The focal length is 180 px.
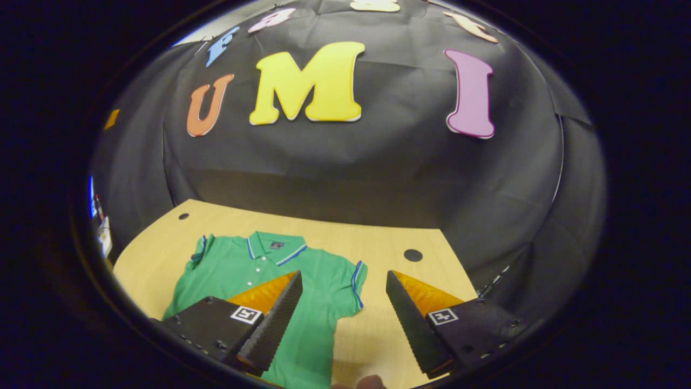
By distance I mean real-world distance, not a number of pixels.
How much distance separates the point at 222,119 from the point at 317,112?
1.212 ft

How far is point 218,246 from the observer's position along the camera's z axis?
0.377 meters

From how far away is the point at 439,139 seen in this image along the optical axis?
1.192ft

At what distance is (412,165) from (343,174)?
185 millimetres

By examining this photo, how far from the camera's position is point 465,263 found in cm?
47.9

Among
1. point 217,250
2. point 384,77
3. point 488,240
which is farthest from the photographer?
point 488,240

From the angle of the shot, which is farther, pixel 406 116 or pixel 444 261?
pixel 444 261

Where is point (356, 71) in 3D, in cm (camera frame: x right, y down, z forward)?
(2.4, -36.8, 32.4)

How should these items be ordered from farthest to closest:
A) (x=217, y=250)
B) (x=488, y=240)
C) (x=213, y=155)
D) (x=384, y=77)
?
(x=213, y=155)
(x=488, y=240)
(x=217, y=250)
(x=384, y=77)

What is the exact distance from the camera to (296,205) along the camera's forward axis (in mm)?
539

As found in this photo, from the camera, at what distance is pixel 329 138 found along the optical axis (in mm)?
415

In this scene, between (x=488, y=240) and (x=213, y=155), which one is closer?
(x=488, y=240)

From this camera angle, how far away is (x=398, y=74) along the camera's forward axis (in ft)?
1.012

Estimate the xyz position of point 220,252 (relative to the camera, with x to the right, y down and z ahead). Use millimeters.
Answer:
(-341, 164, 355)

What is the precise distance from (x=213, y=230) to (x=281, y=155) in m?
0.359

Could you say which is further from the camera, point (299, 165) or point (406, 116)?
point (299, 165)

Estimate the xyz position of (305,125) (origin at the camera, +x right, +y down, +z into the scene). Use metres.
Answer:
(-0.109, -0.220, 0.409)

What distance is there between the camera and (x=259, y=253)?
380 millimetres

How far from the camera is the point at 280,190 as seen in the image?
1.676 feet

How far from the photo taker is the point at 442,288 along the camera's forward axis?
0.999 ft

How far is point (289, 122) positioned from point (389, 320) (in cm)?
57.2

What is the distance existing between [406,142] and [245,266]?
518 mm

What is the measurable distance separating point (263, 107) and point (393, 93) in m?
0.365
